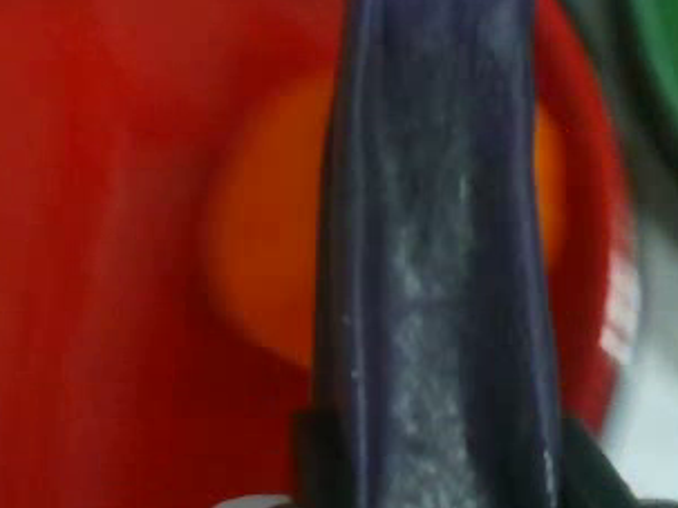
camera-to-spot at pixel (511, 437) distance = 163 mm
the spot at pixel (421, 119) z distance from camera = 177 mm
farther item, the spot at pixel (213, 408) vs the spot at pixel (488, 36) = the spot at pixel (213, 408)
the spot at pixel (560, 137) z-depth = 282 mm
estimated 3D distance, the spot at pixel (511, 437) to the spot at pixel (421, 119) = 42 mm
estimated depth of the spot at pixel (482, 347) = 167 mm
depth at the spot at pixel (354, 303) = 169 mm
